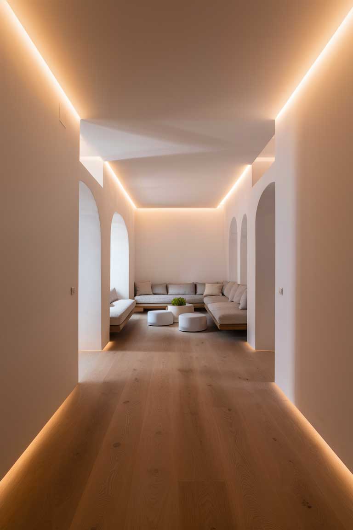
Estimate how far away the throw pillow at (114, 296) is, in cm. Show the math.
Edges: (113, 288), (113, 302)
True span ≈ 32.3 cm
Span in pixels = 302 - 288 = 14 px
Focal length ≈ 340 px
Depth = focal length · true span / span in pixels = 340 · 32.3 / 14 = 784.4 cm
